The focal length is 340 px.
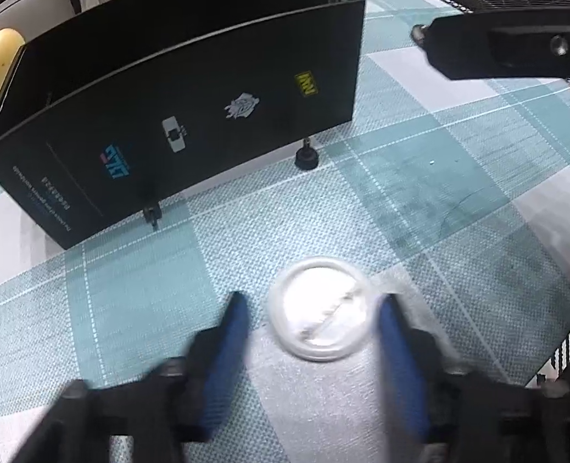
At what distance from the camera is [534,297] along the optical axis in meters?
0.119

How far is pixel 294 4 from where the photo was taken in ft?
0.543

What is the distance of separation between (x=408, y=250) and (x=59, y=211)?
0.155 m

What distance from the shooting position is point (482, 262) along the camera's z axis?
0.130 meters

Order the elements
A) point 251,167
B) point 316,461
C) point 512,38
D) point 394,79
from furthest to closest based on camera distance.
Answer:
point 394,79
point 251,167
point 316,461
point 512,38

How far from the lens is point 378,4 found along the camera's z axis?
0.273 m

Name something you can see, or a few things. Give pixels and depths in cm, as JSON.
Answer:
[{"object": "teal checked tablecloth", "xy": [449, 197], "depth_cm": 14.9}, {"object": "round white pin-back badge", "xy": [320, 311], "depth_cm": 12.0}]

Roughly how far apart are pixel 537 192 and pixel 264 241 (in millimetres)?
150

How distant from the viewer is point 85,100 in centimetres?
9.9

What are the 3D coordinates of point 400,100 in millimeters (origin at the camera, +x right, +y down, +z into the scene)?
(70, -81, 188)

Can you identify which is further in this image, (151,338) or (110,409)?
(151,338)

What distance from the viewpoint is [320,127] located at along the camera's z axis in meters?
0.172

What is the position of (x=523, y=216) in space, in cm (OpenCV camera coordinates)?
(12.0, -0.7, 14.0)

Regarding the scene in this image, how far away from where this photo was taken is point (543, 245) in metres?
0.132

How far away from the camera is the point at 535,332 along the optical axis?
4.37 inches

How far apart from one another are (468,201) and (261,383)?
0.409ft

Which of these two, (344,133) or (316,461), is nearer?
(316,461)

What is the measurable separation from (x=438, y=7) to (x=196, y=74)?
0.310 meters
